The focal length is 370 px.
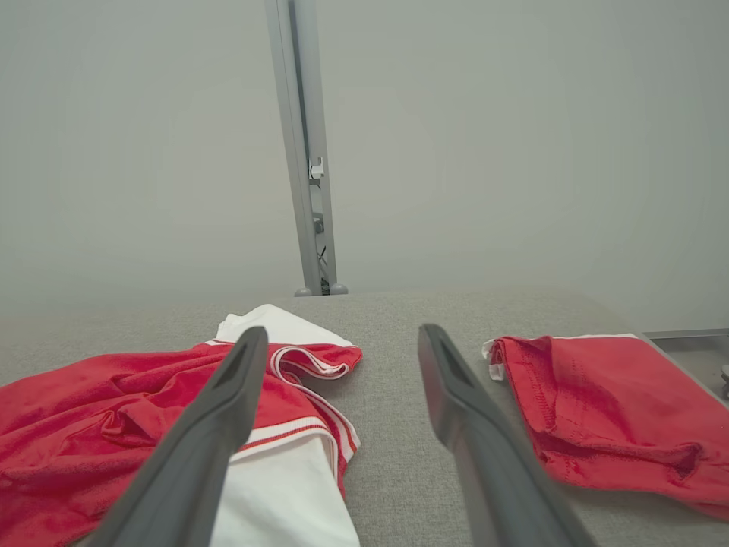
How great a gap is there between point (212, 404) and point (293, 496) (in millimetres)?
147

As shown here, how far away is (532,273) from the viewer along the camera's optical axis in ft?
2.698

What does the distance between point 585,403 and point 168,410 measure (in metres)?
0.276

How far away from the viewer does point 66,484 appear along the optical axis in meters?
0.202

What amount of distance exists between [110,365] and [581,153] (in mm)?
800

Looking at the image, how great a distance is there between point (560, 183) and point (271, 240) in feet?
1.858

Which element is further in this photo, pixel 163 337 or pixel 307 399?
pixel 163 337

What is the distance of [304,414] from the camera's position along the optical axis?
22.2 cm

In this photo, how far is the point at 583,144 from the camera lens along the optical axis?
2.353ft

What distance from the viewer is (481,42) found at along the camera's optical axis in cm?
64.3

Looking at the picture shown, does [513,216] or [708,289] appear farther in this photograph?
[708,289]

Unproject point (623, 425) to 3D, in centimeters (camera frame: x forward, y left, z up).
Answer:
(23.2, -16.0, -9.4)

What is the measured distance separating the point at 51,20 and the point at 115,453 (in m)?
0.724

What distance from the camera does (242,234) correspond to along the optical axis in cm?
74.6

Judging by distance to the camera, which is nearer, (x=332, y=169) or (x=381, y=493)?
(x=381, y=493)

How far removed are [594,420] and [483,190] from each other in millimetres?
569

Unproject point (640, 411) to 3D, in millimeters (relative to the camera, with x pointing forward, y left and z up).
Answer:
(243, -178, -89)

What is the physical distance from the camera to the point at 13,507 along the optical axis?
191mm

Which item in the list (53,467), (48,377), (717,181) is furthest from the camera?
(717,181)

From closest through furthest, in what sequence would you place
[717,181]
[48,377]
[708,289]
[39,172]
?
[48,377] < [39,172] < [717,181] < [708,289]

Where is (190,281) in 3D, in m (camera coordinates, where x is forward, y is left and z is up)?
(0.777, 0.371, -0.017)

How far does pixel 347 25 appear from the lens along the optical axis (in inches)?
24.58

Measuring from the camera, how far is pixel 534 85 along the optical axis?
0.673m
